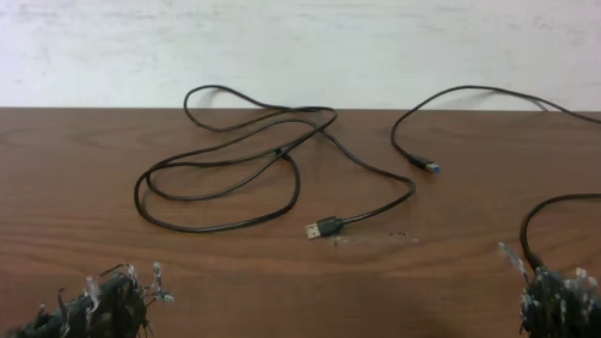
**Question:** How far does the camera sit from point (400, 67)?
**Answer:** 571 millimeters

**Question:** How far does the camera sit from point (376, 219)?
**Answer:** 383 millimeters

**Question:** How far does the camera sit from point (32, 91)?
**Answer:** 625 millimeters

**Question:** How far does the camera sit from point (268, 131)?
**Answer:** 548 millimeters

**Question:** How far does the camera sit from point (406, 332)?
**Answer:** 273 millimeters

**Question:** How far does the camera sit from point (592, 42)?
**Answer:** 536 millimeters

